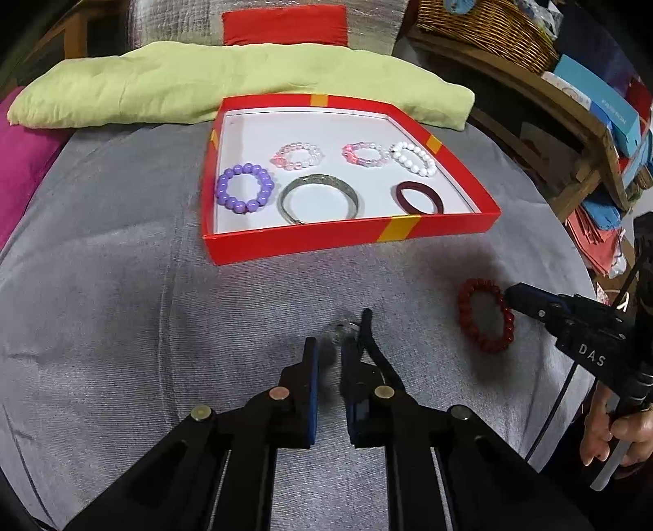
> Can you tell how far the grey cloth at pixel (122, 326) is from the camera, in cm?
12.2 centimeters
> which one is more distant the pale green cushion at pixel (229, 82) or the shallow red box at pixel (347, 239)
the pale green cushion
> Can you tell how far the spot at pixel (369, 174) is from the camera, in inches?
9.1 inches
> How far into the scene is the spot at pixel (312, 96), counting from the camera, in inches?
11.5 inches
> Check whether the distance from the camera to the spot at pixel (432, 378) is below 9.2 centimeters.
no
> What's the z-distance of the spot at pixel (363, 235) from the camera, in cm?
17.6 centimeters
